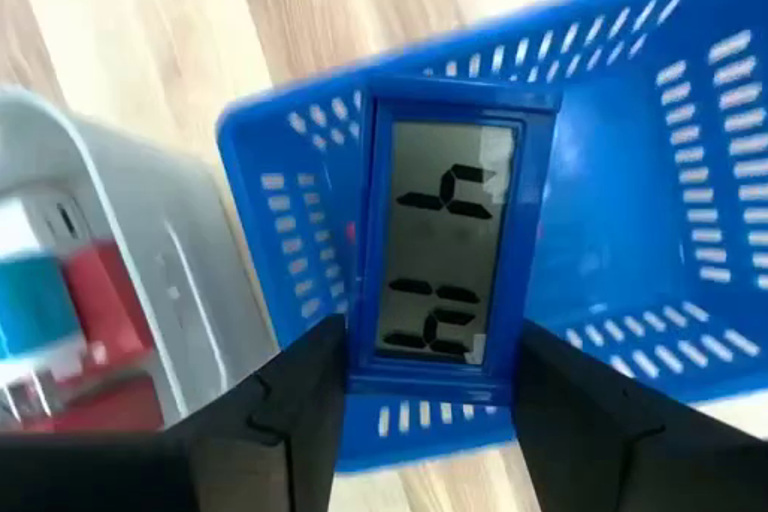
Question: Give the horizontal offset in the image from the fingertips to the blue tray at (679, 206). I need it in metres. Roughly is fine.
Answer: 0.10 metres to the right

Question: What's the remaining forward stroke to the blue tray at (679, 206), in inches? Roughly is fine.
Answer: 3 inches

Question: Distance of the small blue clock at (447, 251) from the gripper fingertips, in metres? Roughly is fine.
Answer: 0.03 metres

